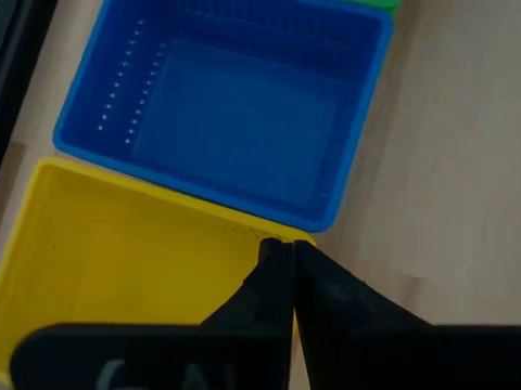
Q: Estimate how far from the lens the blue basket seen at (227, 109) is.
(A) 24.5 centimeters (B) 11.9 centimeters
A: (A) 24.5 centimeters
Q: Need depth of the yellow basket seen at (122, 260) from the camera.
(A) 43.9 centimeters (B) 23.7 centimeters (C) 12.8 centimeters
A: (B) 23.7 centimeters
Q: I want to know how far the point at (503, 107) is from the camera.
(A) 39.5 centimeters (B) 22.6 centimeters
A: (B) 22.6 centimeters
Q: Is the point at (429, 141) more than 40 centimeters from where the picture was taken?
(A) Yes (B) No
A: (B) No
